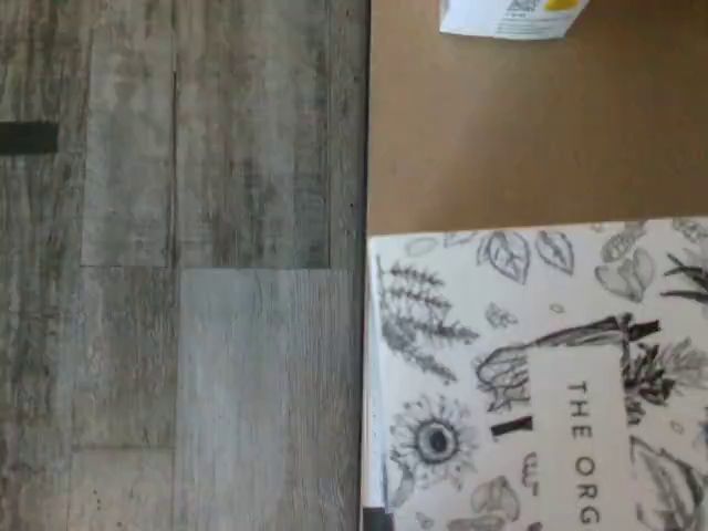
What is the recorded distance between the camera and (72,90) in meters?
0.376

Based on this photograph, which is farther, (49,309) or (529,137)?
(49,309)

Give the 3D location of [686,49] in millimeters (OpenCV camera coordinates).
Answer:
(151, -106, 313)

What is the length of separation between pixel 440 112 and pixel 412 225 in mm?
54

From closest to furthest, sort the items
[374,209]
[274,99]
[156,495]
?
[374,209] → [156,495] → [274,99]

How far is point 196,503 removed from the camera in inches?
14.00

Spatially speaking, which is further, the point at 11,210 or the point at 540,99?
the point at 11,210

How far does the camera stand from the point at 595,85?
310 mm

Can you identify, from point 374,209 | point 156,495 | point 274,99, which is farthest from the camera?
point 274,99

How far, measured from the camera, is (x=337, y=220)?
0.376 metres

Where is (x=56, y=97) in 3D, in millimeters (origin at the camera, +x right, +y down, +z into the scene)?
(-171, -100, 375)

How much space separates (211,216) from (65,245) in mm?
80

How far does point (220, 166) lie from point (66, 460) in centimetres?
17.7

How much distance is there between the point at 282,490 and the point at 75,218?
0.610ft

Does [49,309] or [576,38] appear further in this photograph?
[49,309]

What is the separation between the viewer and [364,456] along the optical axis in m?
0.298

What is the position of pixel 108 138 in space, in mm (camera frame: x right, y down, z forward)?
(-142, -77, 374)

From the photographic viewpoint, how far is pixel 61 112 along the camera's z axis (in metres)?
0.374

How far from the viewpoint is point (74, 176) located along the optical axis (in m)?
0.370

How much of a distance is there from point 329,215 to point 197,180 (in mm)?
76

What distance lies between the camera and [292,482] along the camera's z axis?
1.180 ft

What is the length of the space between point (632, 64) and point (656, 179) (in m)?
0.055

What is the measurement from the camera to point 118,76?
37.8 cm
